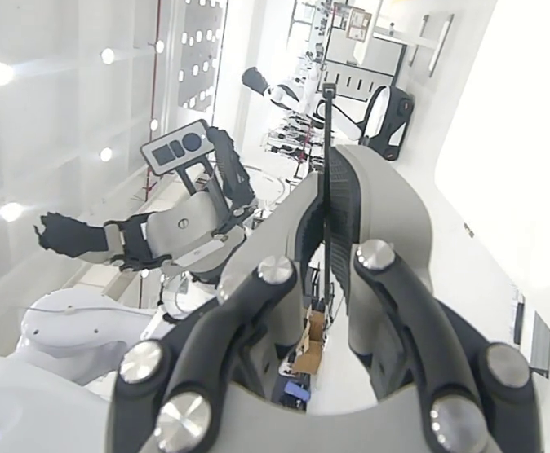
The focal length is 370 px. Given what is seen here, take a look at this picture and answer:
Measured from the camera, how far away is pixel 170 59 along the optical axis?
24.330ft

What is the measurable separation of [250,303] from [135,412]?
0.087 feet

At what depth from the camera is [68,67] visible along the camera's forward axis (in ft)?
18.43

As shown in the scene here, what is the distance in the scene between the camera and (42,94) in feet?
17.77

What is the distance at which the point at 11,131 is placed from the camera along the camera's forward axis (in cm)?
520.9

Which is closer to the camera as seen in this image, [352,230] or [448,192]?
[352,230]

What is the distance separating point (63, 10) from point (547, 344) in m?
6.63

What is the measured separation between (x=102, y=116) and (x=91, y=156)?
713 mm

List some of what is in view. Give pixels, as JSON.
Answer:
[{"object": "black zip tie", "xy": [326, 130]}]

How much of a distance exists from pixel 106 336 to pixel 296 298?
0.59 meters

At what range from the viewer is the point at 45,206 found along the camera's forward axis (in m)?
6.09

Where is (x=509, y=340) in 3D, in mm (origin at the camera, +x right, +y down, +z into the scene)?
(857, 405, 1291)

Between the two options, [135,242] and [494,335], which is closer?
[135,242]

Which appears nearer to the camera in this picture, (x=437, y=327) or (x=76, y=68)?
(x=437, y=327)

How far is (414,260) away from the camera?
9.5 centimetres

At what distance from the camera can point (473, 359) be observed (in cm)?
7.3

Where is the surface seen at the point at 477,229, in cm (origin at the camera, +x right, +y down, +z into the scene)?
(30.7, 0.3, 51.5)

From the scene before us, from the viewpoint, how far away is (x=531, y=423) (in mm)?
63
